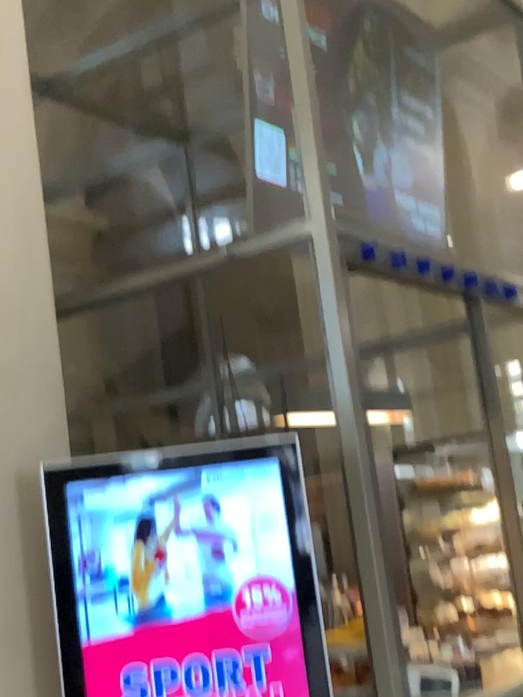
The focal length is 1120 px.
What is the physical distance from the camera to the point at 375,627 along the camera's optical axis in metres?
3.55

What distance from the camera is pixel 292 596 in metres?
3.17

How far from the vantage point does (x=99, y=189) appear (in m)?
4.50

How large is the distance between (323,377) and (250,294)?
891mm

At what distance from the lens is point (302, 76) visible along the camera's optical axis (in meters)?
3.83

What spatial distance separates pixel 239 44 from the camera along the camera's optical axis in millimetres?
4381

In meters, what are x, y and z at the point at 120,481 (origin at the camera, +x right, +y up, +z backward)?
(-0.40, -0.38, -3.17)

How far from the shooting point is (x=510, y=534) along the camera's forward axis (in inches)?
175

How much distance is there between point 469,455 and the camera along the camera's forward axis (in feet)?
14.3

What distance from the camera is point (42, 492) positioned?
131 inches

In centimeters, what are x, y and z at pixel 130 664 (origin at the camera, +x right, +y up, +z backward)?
(-36, -87, -307)

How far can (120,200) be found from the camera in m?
4.47

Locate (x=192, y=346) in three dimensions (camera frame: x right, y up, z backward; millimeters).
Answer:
(-266, 8, -4364)
